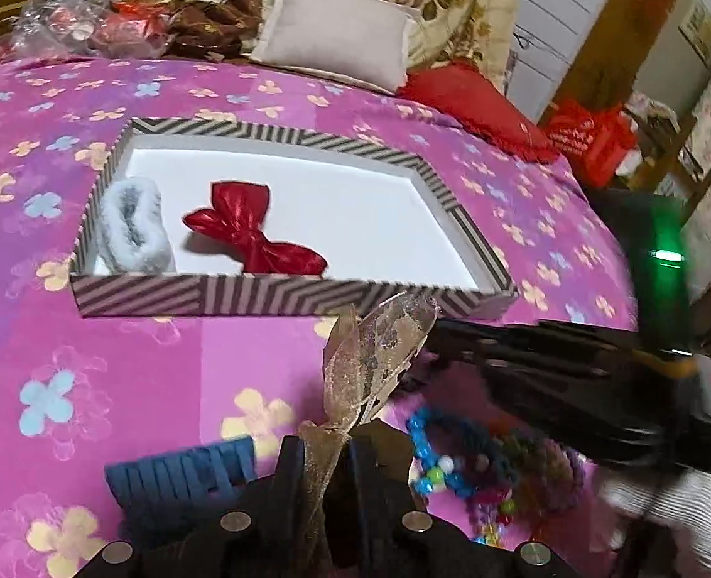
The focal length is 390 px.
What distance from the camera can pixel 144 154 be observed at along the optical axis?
326 millimetres

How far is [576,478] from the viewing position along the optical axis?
9.22 inches

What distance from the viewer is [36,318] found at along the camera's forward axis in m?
0.18

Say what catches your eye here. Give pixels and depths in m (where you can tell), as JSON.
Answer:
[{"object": "blue hair clip", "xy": [184, 479], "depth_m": 0.118}, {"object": "striped box", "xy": [291, 297], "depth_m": 0.233}, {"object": "red bow", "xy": [259, 234], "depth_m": 0.264}, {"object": "sheer leopard-print bow", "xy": [379, 347]}, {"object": "white fuzzy scrunchie", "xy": [137, 231], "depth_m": 0.201}]

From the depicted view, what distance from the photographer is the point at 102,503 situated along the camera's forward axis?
0.429ft

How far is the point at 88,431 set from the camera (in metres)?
0.15

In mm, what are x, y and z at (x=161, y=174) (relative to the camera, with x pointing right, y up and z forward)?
(-174, 111, 312)

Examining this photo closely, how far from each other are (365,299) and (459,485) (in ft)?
0.43

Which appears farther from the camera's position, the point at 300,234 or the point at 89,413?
the point at 300,234

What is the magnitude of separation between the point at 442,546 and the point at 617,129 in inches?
58.65

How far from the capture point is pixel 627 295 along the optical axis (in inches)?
21.39

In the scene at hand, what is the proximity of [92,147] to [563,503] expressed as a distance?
0.53 m

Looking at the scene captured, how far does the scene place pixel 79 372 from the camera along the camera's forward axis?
170mm

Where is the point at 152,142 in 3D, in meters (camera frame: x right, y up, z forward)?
(-0.198, 0.155, 0.331)

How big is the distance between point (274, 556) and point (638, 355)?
0.14m

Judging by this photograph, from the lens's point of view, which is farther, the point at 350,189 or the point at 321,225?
the point at 350,189

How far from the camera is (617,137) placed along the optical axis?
1.06 meters

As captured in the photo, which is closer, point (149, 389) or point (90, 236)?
point (149, 389)
